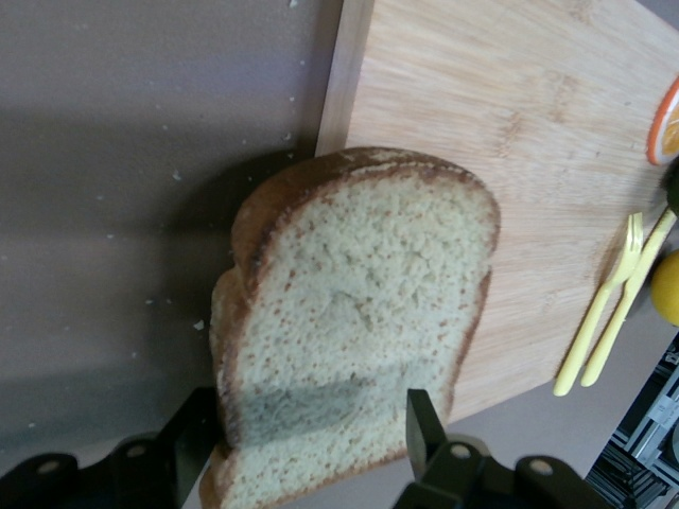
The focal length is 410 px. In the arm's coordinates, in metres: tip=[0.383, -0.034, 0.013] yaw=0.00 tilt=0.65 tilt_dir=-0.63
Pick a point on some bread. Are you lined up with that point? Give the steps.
Bread: at (347, 304)
Spot straight below the gripper: (315, 405)
Gap right in the picture ≈ 0.006 m
Gap up in the picture ≈ 0.054 m
Picture right, in the arm's axes = (cos(yaw), sin(yaw)) = (cos(0.00), sin(0.00)) = (1.000, 0.000)
Picture up, in the arm's axes = (-sin(yaw), cos(yaw)) = (0.000, 1.000)
Move = gap right × picture right + gap up × picture up = 0.006 × (1.000, 0.000) + 0.054 × (0.000, 1.000) = (0.006, 0.054) m
Goal = tip + move = (0.383, -0.034) + (0.006, 0.054) = (0.389, 0.020) m
Distance to move = √(0.006² + 0.054²) = 0.054 m
Lined up (within 0.02 m)? 0.054 ≥ 0.02, so no
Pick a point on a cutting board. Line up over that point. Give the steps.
Cutting board: at (534, 94)
Spot straight below the gripper: (315, 405)
Gap right in the picture ≈ 0.109 m
Gap up in the picture ≈ 0.109 m
Picture right, in the arm's axes = (cos(yaw), sin(yaw)) = (cos(0.00), sin(0.00)) = (1.000, 0.000)
Picture up, in the arm's axes = (-sin(yaw), cos(yaw)) = (0.000, 1.000)
Move = gap right × picture right + gap up × picture up = 0.109 × (1.000, 0.000) + 0.109 × (0.000, 1.000) = (0.109, 0.109) m
Goal = tip + move = (0.383, -0.034) + (0.109, 0.109) = (0.492, 0.075) m
Distance to move = √(0.109² + 0.109²) = 0.154 m
Lined up to begin with (within 0.02 m)? 0.154 ≥ 0.02, so no
